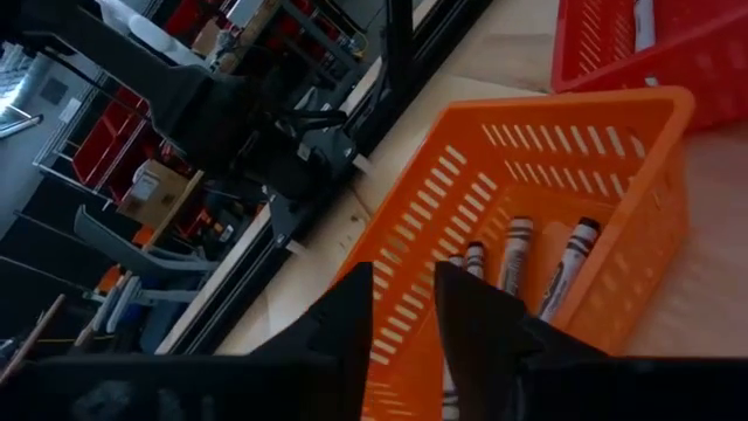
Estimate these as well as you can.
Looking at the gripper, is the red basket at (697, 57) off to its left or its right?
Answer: Right
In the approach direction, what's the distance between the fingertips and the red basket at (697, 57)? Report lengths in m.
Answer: 0.028 meters
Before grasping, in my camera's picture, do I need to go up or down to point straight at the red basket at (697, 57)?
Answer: Up
